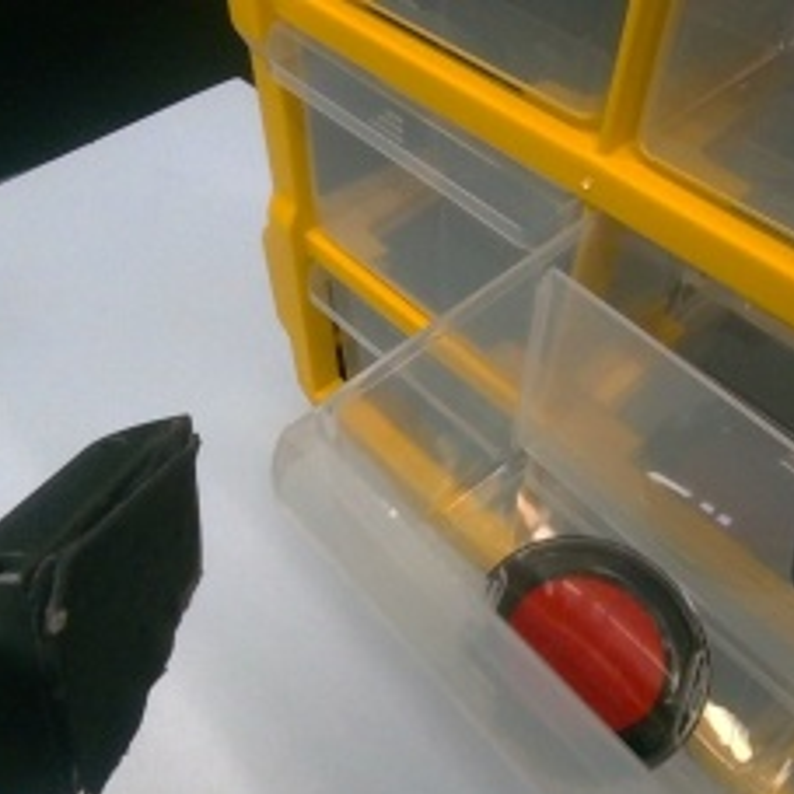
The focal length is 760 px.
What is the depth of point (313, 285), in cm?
30.9
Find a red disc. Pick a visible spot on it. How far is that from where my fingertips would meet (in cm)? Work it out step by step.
Where the fingertips would meet: pixel (482, 463), depth ≈ 11.2 cm
Red disc: pixel (578, 620), depth ≈ 19.5 cm
Forward = object depth - fingertip depth = 19.5 - 11.2 = 8.3 cm
Right of the fingertips ≈ 3.1 cm
Down from the fingertips ≈ 4.5 cm
Total distance = sqrt(forward^2 + right^2 + down^2) = sqrt(8.3^2 + 3.1^2 + 4.5^2) = 9.9 cm
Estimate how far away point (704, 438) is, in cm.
16.5
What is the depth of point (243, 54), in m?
0.61
